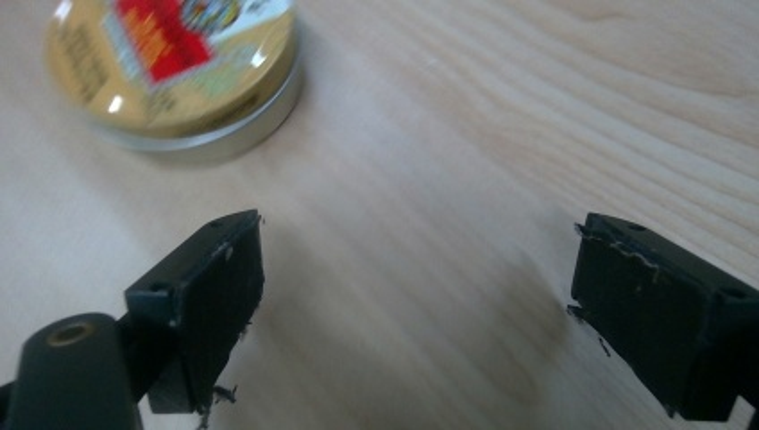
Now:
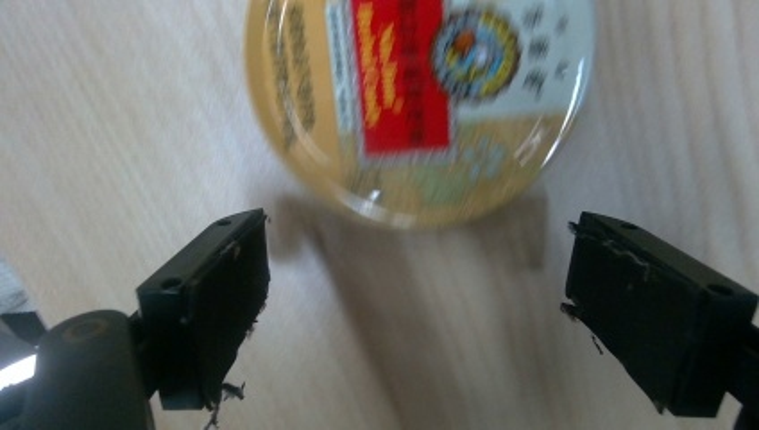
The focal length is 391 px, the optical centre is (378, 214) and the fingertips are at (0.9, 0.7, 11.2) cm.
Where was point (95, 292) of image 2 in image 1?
out of view
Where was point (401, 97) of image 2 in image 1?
[168, 45]
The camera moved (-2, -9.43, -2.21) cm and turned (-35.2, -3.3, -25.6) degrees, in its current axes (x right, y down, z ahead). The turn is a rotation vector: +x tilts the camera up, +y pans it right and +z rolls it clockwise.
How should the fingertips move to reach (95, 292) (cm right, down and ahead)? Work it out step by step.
Match in image 1: out of view, so can't triangulate
Estimated depth ≈ 11.8 cm
Right of the camera ≈ -8.7 cm
Down from the camera ≈ 2.4 cm
Offset = (right, down, depth) - fingertips = (-8.7, 2.4, 11.8) - (0.9, 0.7, 11.2) = (-9.6, 1.7, 0.6) cm
Is that point where the fingertips would close? no
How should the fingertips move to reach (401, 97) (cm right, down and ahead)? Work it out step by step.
Match in image 1: (168, 45)
Lens distortion: small
Corrected for the turn = (168, 45) rotated by (35.2, 3.3, 25.6) degrees = (279, -585)
Parallax in y = -585 - 97 = -682 px
Pixels from centre = -585 - 214 = -799 px
Depth = (focal length * move down - pixels from centre * move ahead) / parallax = (391 * (-9.43) - (-799) * (-2.21)) / (-682) = (-3687.13 - 1765.79) / (-682) = -5452.92 / (-682) = 8.0 cm
Right of the camera = (x - centre x) * depth / focal length = (401 - 378) * 8.0 / 391 = 0.5 cm
Down from the camera = (y - centre y) * depth / focal length = (97 - 214) * 8.0 / 391 = -2.4 cm
Offset = (right, down, depth) - fingertips = (0.5, -2.4, 8.0) - (0.9, 0.7, 11.2) = (-0.4, -3.1, -3.2) cm
Is that point where the fingertips would close? no
